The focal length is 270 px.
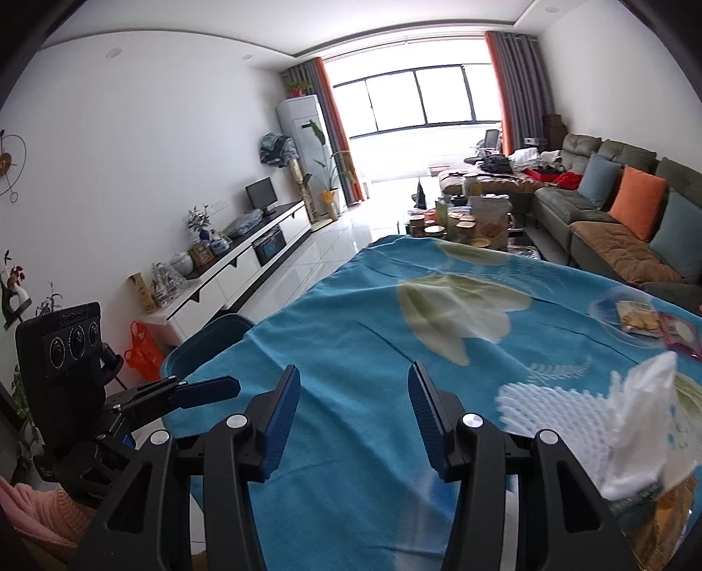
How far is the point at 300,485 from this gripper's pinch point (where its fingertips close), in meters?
0.107

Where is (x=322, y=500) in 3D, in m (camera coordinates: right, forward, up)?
(-0.021, 0.149, -0.135)

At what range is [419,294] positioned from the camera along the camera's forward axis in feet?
0.974

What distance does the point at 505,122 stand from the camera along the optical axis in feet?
7.861

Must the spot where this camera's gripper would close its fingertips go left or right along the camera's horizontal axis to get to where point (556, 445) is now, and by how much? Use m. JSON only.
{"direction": "right", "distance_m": 0.061}

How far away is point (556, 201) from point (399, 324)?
1850mm

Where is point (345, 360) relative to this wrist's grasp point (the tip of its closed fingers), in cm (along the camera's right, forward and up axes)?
(-0.8, 12.8, -1.8)

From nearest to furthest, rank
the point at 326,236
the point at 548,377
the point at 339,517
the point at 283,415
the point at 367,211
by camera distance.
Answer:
the point at 283,415 < the point at 339,517 < the point at 548,377 < the point at 326,236 < the point at 367,211

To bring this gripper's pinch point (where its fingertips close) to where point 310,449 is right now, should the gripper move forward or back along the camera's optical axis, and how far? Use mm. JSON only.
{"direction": "forward", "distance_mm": 56}

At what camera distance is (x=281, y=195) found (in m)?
2.988

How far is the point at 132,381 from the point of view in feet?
4.180

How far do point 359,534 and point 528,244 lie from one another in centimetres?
125.0

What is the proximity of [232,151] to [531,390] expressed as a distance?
2915 mm

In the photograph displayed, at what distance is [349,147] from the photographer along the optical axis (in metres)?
3.257

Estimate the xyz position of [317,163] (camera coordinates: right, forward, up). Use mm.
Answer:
(-443, 3033, 1762)

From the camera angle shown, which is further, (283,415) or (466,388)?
(466,388)

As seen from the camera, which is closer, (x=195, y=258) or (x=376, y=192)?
(x=195, y=258)

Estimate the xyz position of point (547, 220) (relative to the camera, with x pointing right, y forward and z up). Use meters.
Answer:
(1.413, 1.517, 0.609)

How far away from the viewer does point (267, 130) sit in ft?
8.777

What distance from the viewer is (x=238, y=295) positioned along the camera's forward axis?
194.3 centimetres

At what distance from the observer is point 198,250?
177.5 cm

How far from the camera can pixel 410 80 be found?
11.008 feet

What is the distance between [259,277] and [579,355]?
2258 mm

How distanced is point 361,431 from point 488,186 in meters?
2.249

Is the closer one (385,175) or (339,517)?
(339,517)

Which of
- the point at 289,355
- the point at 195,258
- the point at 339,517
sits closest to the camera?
the point at 339,517

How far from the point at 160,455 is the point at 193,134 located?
2648mm
